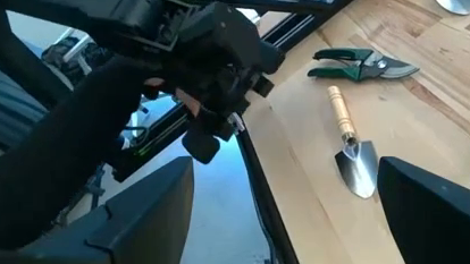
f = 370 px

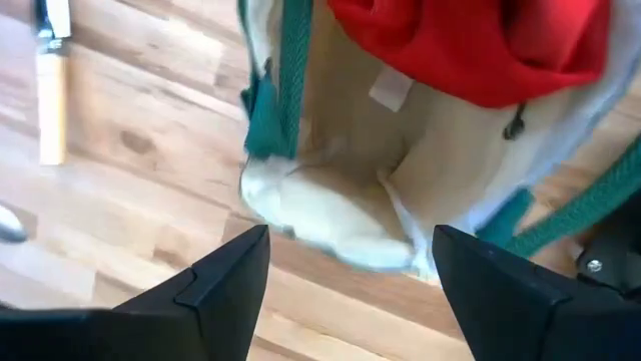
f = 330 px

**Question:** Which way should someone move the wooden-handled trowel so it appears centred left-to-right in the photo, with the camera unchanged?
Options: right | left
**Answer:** right

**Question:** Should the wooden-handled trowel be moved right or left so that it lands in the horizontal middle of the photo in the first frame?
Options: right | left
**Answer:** left

